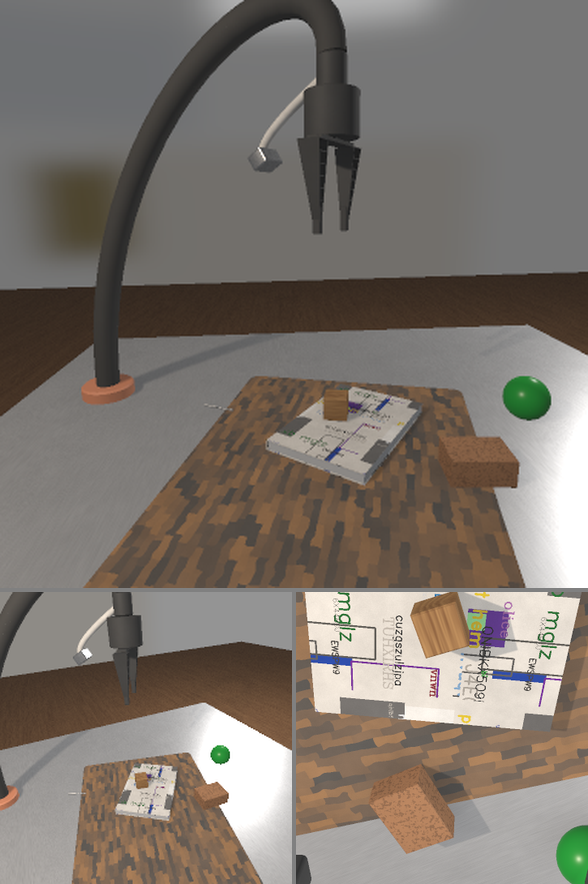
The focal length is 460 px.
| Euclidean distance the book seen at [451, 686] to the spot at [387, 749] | 10.4 cm |
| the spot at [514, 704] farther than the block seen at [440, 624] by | 7.1 cm |
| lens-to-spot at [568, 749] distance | 45.6 cm |
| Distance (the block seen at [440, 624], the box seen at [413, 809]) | 19.7 cm |
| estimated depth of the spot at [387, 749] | 46.7 cm |
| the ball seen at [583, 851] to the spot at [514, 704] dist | 16.9 cm |
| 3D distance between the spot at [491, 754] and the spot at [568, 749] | 7.6 cm |
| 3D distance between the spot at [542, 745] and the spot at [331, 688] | 20.8 cm |
